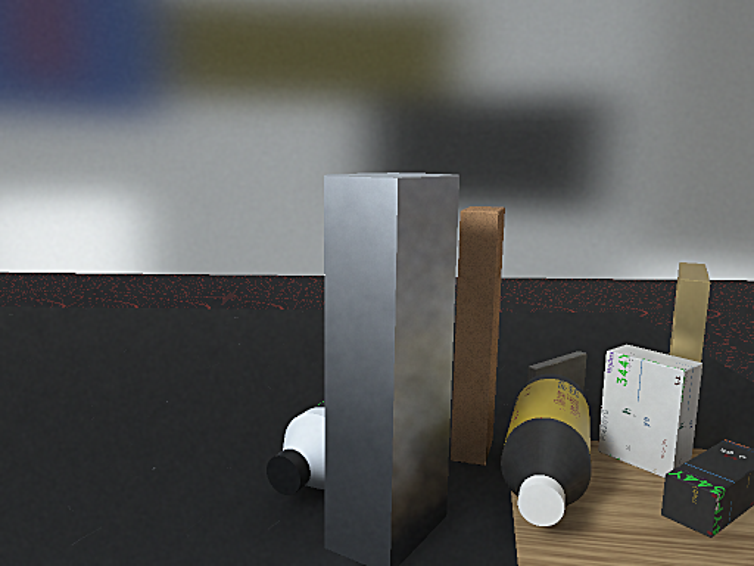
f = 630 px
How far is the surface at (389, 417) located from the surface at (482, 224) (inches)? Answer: About 7.7 inches.
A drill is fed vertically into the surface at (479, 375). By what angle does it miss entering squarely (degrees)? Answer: About 90 degrees.
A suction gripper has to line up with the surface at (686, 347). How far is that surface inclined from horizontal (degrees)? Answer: About 90 degrees.
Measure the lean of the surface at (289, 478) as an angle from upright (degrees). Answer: About 0 degrees.
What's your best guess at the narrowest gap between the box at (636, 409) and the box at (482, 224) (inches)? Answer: About 3.7 inches.
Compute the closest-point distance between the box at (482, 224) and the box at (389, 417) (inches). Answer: About 3.2 inches.
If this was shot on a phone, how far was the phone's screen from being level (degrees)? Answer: About 79 degrees.
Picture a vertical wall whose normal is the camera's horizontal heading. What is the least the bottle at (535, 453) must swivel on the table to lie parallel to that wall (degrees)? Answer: About 72 degrees.
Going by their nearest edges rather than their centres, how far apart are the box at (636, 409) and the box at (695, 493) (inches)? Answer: About 0.8 inches.
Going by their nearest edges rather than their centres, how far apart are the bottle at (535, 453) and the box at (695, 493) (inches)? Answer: About 2.0 inches.
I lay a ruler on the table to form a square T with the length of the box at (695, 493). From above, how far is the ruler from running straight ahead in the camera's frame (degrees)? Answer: About 38 degrees.
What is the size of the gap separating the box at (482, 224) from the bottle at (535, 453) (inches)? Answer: About 0.7 inches.
